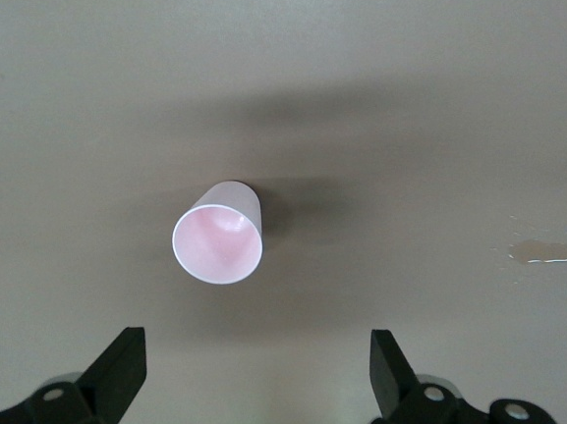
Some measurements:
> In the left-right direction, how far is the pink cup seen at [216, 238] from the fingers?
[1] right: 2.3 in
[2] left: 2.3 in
2
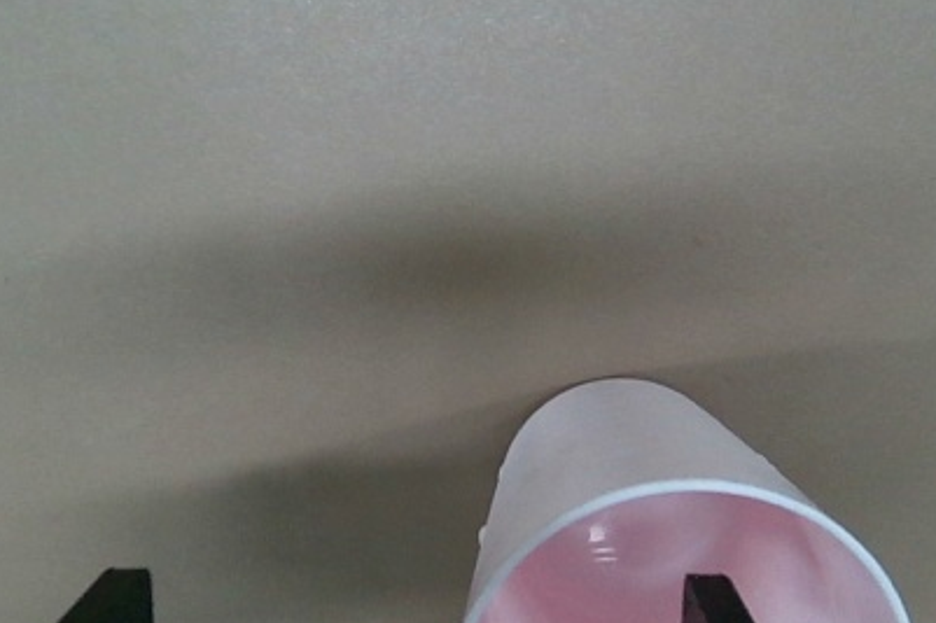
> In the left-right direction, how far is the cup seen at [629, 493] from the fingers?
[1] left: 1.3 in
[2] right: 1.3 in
2
